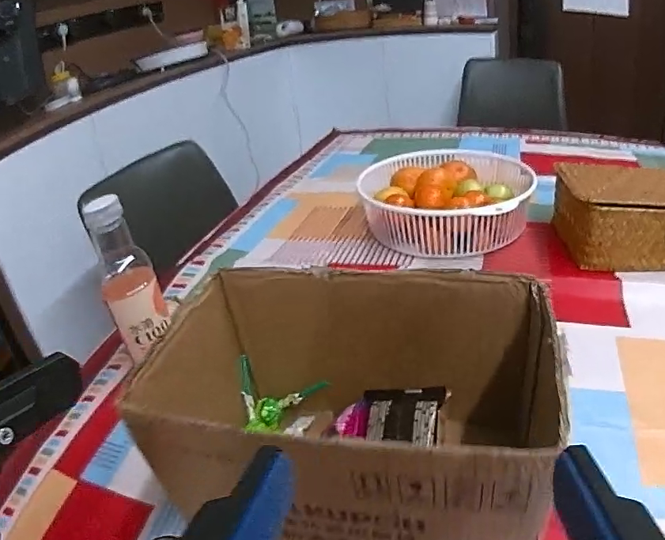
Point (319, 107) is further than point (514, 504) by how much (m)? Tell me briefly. How much farther point (319, 107) is than point (514, 504) from the camera: 1.95 meters.
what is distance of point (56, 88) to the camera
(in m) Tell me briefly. Point (56, 88) has a depth from the camera of 1.30 meters.
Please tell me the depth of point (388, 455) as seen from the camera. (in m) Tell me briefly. The distance between the lens and point (388, 455) is 0.19 meters.
